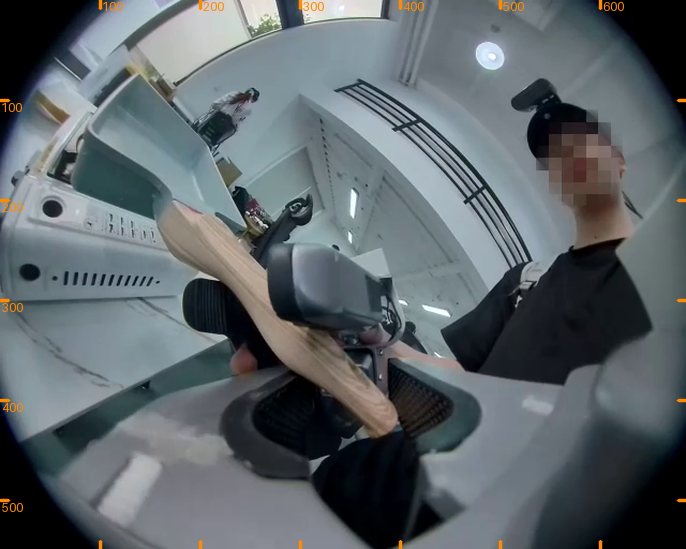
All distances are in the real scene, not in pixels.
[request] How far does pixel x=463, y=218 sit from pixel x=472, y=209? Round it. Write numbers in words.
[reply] Thirty-three centimetres
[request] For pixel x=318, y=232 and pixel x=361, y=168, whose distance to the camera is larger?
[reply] Pixel x=318, y=232
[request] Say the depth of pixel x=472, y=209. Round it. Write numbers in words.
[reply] One hundred eighty-four centimetres
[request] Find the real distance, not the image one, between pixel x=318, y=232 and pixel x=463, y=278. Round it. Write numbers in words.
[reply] Five hundred six centimetres
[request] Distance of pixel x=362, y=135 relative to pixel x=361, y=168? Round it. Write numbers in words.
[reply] Eighty-six centimetres
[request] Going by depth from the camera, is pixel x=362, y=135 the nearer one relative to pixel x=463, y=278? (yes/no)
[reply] Yes
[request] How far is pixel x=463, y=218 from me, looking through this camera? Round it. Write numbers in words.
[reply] One hundred seventy-six centimetres
